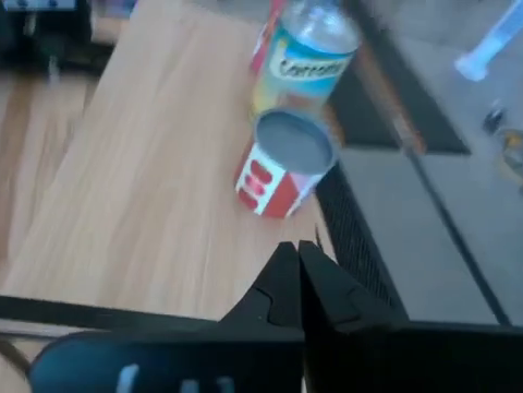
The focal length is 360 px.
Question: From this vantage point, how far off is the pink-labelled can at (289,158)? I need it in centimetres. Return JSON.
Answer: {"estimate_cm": 23.5}

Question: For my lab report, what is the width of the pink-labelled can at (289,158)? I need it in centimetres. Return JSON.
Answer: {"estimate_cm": 5.6}

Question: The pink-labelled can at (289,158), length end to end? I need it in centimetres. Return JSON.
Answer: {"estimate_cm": 7.9}

